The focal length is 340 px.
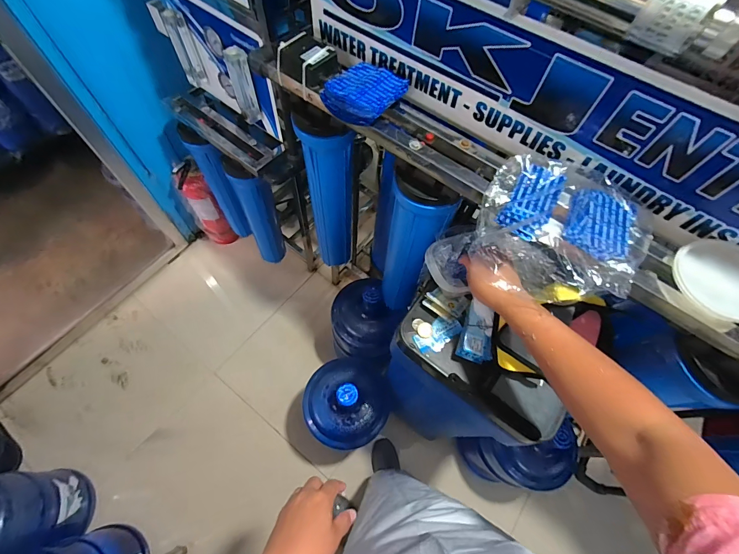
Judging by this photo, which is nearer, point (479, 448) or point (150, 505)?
point (479, 448)

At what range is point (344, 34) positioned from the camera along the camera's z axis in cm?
58.5

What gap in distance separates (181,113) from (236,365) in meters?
0.941

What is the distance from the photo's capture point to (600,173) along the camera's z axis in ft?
1.542

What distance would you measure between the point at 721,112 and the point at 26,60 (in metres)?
1.305

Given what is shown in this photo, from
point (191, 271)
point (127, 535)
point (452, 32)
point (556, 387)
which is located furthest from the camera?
point (191, 271)

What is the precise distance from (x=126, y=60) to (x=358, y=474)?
59.39 inches

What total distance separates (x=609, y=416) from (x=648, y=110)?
351mm

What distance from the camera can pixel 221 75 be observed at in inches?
35.05

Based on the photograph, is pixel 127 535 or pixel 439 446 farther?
pixel 439 446

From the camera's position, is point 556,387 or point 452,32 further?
point 452,32

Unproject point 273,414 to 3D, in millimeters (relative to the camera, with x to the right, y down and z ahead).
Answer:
(-396, 563, 1382)

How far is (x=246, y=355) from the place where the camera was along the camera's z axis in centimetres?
141.7

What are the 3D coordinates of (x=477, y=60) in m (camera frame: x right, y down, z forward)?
(0.153, -0.307, 0.477)

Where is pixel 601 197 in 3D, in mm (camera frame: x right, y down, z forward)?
(313, -107, 454)

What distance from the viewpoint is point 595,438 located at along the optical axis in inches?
14.41

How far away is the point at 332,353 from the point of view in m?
1.425

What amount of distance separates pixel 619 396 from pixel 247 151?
3.084 feet

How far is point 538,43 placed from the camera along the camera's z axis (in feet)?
1.369

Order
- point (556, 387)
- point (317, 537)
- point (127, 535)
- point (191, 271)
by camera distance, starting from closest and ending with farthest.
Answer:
point (317, 537) < point (556, 387) < point (127, 535) < point (191, 271)

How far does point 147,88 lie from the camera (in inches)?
41.78

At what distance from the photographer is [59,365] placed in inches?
51.95

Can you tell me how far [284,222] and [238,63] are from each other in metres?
0.921
